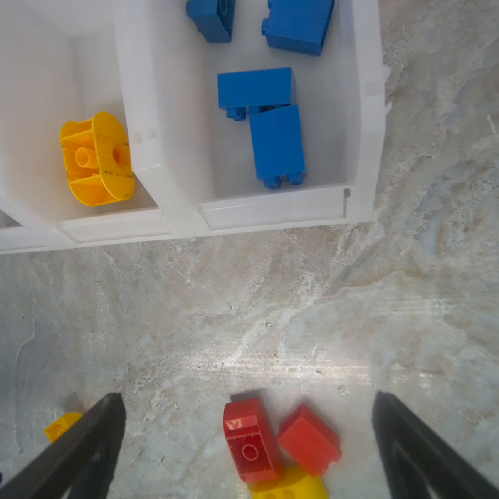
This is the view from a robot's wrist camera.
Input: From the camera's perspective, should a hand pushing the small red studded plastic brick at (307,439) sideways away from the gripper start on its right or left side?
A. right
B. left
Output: B
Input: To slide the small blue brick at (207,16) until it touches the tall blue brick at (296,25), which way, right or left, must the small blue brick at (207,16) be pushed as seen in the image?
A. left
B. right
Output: B
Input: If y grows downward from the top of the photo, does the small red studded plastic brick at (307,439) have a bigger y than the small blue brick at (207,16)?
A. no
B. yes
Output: B
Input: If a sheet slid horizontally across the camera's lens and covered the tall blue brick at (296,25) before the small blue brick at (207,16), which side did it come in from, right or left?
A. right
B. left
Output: A
